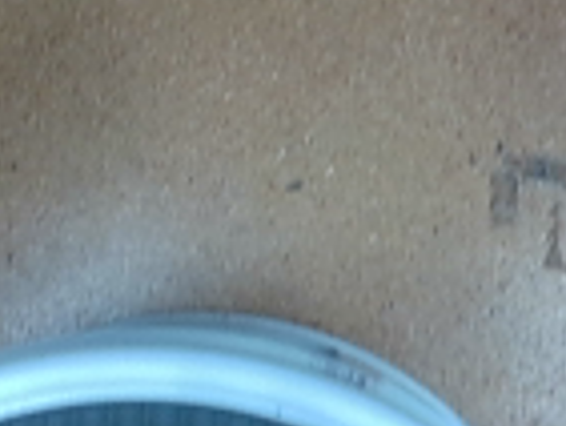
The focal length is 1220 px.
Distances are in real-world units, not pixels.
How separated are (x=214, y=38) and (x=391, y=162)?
9.2 cm

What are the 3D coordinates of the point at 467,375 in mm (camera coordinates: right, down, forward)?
(77, 68, 511)

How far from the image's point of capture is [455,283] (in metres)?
0.514

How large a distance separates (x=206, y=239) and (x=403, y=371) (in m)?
0.100

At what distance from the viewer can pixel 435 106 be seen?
1.699ft

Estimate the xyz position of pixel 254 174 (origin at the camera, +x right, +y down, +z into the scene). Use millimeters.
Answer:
(-12, -16, 520)

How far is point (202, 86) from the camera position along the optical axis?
523mm

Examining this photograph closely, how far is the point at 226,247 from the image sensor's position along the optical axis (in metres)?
0.519

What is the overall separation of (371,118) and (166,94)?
0.088m

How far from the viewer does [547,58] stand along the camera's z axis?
51.7cm

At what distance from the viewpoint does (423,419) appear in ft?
1.092

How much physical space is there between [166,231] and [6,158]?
0.074m

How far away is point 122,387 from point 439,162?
0.730 ft

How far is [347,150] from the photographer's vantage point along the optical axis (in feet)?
1.701

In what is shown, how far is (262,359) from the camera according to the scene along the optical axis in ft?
1.093

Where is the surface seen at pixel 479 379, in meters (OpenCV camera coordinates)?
(0.082, 0.070, 0.511)

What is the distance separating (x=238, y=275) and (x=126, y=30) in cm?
11.5

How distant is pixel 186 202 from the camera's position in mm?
520
